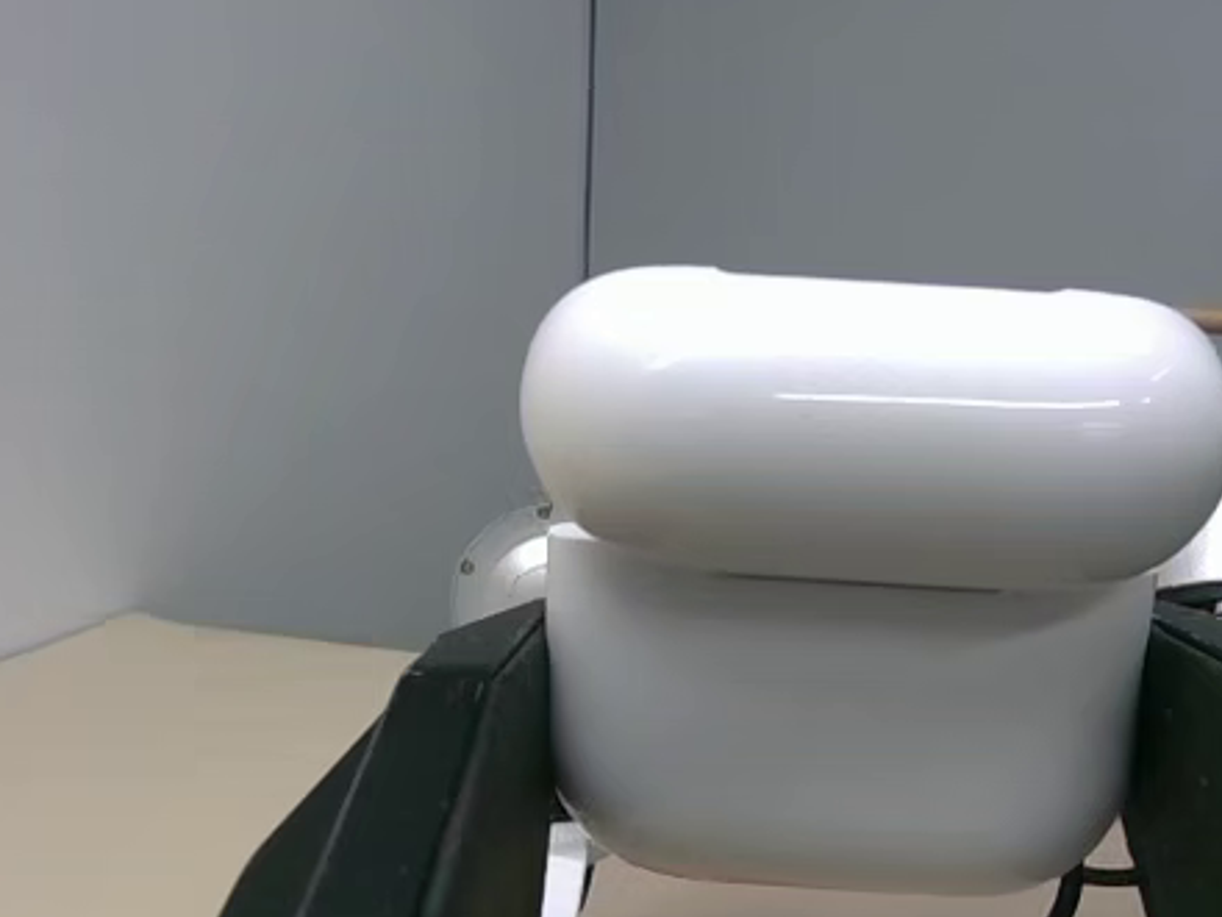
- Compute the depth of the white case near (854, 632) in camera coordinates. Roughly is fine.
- 8 centimeters
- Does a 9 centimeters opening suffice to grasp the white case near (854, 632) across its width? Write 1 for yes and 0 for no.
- 1
